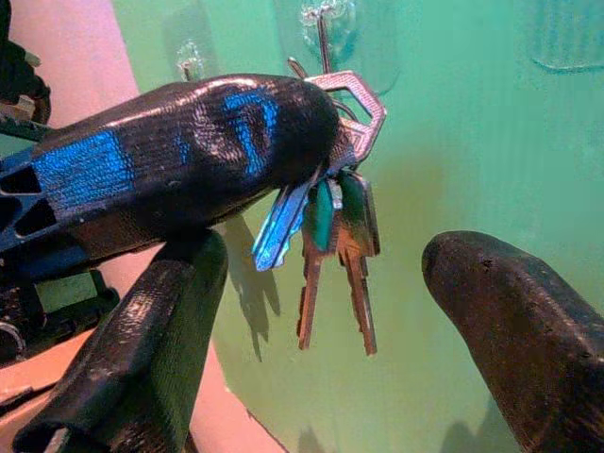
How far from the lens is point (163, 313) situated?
6.5cm

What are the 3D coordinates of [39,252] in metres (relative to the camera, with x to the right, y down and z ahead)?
(-0.058, 0.006, 0.085)

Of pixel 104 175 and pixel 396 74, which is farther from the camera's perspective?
pixel 396 74

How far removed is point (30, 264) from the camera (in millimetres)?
88

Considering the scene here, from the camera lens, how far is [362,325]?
0.115 meters

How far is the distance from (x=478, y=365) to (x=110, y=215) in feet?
0.281

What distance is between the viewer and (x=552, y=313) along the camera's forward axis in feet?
0.207

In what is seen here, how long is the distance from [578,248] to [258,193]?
0.087 meters

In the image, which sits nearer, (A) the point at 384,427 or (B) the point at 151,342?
(B) the point at 151,342

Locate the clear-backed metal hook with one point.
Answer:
(321, 28)

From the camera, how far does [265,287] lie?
242 mm

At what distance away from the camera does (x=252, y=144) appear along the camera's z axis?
0.074 meters

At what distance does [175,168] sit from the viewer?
72mm

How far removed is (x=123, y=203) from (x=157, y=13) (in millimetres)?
198

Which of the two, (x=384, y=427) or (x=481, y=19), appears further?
(x=384, y=427)

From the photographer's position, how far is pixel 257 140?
0.074 m

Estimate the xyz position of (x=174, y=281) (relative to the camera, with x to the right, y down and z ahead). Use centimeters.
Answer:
(-2.4, 1.1, 7.3)
